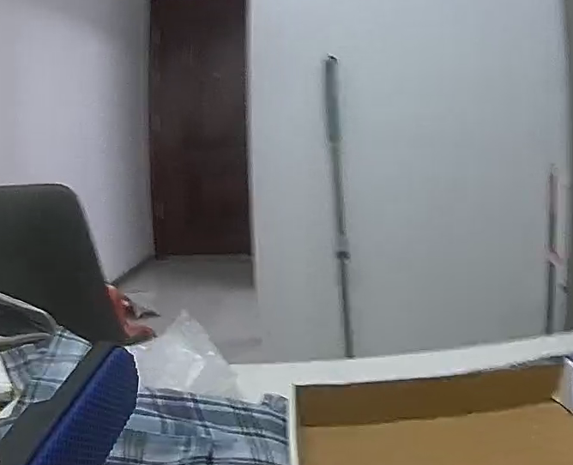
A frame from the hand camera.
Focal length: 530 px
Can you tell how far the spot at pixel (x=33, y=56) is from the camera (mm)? 2396 millimeters.
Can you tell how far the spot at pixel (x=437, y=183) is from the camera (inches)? 58 inches.
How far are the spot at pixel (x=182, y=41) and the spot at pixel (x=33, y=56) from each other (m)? 1.83 meters.
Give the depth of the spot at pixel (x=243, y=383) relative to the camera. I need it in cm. 52 centimeters.
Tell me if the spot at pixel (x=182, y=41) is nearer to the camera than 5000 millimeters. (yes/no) Yes.
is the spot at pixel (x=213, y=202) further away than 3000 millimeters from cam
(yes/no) Yes.
